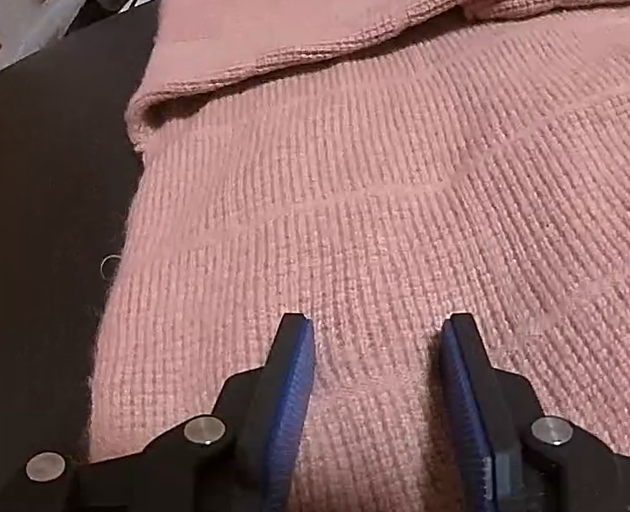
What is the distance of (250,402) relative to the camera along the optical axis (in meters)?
0.094

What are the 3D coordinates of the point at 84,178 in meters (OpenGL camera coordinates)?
(-0.125, 0.038, -0.266)

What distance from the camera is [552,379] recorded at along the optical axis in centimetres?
10.8

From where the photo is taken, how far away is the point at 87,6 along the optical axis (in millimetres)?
774

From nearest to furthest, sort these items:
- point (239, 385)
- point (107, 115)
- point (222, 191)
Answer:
point (239, 385) < point (222, 191) < point (107, 115)

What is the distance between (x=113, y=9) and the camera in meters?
0.786

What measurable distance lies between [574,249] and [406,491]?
7.3cm

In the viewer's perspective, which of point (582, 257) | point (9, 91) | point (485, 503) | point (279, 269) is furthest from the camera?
point (9, 91)

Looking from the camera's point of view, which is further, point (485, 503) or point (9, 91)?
point (9, 91)

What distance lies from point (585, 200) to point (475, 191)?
0.110 feet

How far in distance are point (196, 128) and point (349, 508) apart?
16.6 centimetres

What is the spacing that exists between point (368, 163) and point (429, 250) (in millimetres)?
44

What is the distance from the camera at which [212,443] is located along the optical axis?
0.266 feet

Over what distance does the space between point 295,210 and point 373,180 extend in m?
0.027

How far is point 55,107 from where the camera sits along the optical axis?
34.8 cm

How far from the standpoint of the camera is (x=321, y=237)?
15.7cm

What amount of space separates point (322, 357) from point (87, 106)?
11.05 inches

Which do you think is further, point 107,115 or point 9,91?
point 9,91

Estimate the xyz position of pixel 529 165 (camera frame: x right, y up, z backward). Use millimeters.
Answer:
(64, 26, -147)

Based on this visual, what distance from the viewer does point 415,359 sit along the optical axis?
0.124 meters

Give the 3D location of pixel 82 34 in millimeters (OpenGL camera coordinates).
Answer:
(-233, 206, -452)

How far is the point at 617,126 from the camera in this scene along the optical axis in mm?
145

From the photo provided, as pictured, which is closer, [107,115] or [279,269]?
[279,269]
